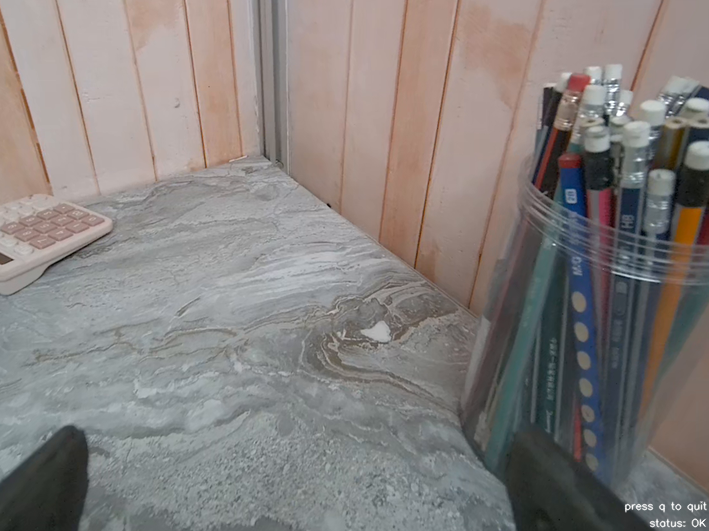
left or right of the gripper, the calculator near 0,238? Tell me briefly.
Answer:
Left, no doubt.
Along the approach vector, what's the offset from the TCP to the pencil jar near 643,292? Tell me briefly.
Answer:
67 mm in the pointing direction.
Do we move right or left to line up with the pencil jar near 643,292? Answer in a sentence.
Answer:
For the pencil jar near 643,292, it's right.
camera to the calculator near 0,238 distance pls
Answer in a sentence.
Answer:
It's roughly 409 mm from the lens.
